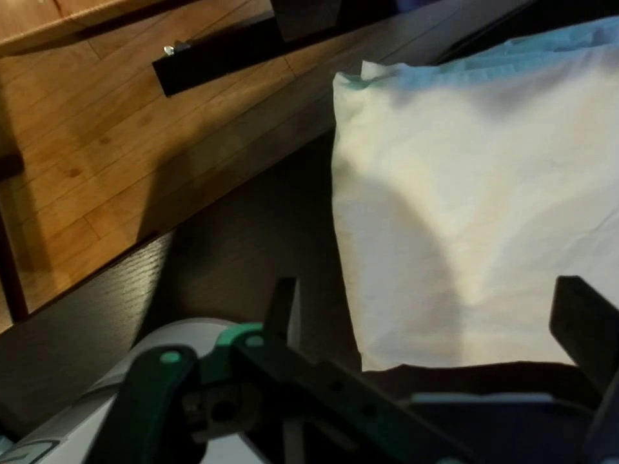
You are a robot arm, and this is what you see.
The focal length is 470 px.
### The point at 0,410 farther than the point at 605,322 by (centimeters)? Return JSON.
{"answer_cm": 33.0}

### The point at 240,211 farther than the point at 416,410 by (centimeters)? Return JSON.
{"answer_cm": 32.1}

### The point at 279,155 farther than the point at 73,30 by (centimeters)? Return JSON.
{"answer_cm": 78.0}

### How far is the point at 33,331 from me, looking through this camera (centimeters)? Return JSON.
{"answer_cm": 44.2}

